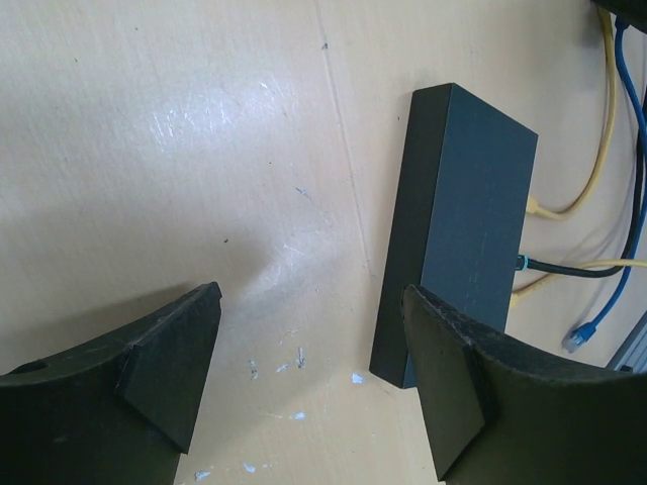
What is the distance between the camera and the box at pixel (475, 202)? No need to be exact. 219 mm
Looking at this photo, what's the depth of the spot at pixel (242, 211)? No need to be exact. 160 mm
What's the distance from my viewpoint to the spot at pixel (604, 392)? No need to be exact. 45 mm
